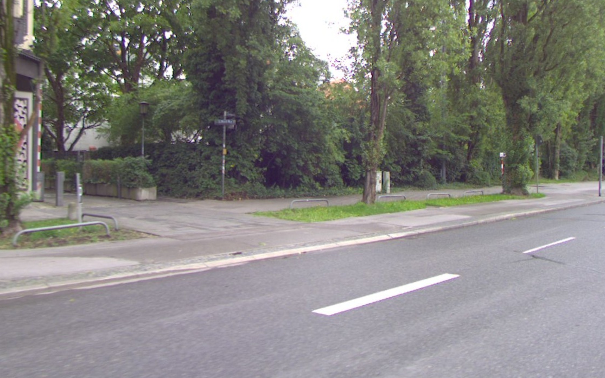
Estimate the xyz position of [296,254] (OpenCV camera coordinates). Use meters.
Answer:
(-0.12, 1.18, 10.14)

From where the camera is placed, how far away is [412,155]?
102 ft

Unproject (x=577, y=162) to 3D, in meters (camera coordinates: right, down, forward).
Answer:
(25.16, -2.40, 51.54)

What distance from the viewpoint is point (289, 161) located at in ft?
84.0

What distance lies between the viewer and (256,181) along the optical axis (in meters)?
22.5

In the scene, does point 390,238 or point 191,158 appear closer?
point 390,238

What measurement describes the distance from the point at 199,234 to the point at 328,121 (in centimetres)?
1631

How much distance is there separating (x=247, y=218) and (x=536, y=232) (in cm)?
731

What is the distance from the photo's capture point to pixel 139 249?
9.35 metres

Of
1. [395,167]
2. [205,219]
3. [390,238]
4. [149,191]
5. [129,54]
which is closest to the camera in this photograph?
[390,238]

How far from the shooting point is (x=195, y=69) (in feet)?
73.4

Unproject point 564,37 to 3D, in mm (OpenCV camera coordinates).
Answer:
(11340, -6369, 24120)

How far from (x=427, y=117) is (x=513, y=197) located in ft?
26.5

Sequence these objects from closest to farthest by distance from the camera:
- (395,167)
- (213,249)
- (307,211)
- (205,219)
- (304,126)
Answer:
(213,249) < (205,219) < (307,211) < (304,126) < (395,167)

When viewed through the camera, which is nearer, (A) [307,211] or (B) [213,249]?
(B) [213,249]

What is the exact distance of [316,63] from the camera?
25.9 meters

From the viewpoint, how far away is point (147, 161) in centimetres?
2567

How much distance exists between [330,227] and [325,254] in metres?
3.57

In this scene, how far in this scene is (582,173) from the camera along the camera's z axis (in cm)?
5403

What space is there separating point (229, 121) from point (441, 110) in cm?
1685

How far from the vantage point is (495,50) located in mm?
25300

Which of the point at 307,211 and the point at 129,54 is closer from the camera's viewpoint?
the point at 307,211

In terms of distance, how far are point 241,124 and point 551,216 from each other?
1163 centimetres
